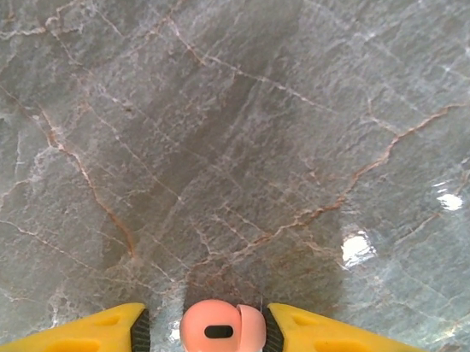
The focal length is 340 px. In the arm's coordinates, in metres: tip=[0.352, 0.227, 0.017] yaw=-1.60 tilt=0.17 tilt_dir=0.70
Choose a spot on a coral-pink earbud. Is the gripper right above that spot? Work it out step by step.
Coral-pink earbud: at (216, 333)
Going straight down, the gripper lands at: (206, 318)
Offset right in the image: about 0.004 m
Offset up in the image: about 0.006 m, ignoring height (the point only appears below the landing spot because of the viewpoint)
Image right, in the arm's axes = (cos(yaw), sin(yaw)) = (cos(-1.60), sin(-1.60)) = (-0.029, -1.000)
Image up, in the arm's axes = (-sin(yaw), cos(yaw)) = (1.000, -0.029)
Move = offset right * image right + offset up * image up = 0.004 * (-0.029, -1.000) + 0.006 * (1.000, -0.029) = (0.006, -0.004) m
Target = tip + move = (0.352, 0.227) + (0.006, -0.004) = (0.358, 0.223) m
Distance to move = sqrt(0.006^2 + (-0.004)^2) = 0.007 m
Lined up (within 0.02 m)? 0.007 < 0.02, so yes
